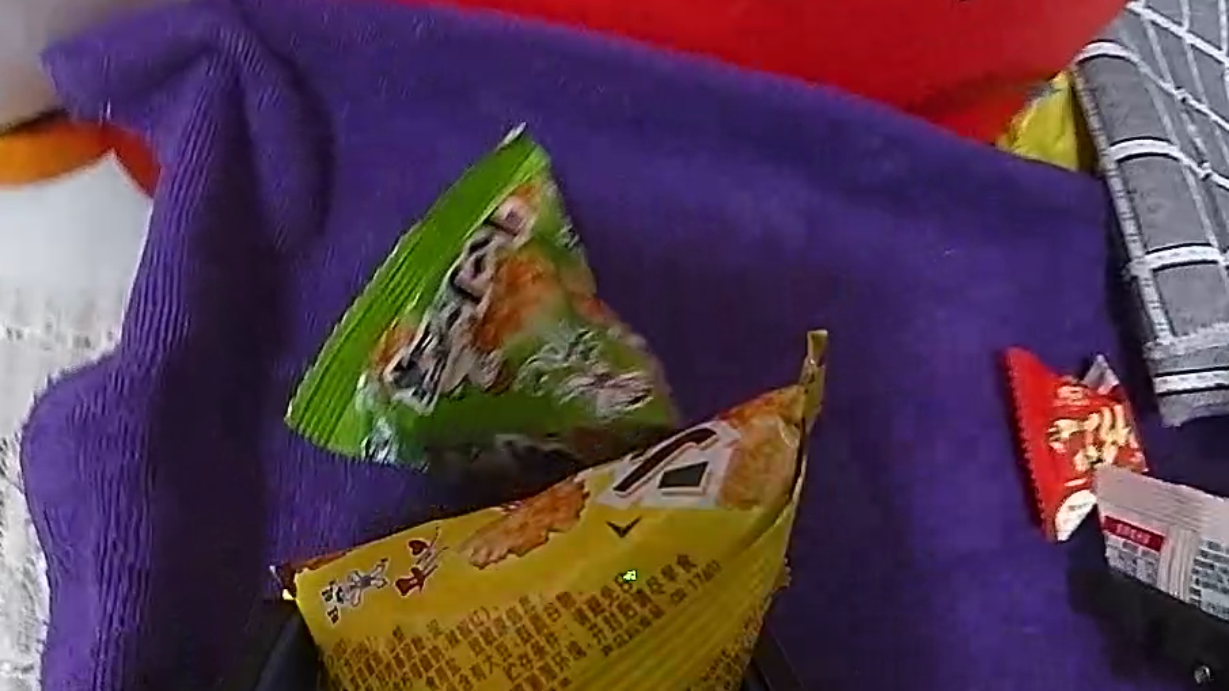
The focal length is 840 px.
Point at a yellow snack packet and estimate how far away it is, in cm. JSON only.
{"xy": [565, 659], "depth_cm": 8.7}
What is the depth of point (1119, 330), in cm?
23.1
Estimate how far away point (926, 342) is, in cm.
21.7
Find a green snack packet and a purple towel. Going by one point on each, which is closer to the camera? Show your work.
Green snack packet: at (484, 319), depth ≈ 14.0 cm
Purple towel: at (864, 306), depth ≈ 21.5 cm
Depths: 14.0 < 21.5
Closer to the camera: green snack packet
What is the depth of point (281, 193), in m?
0.17
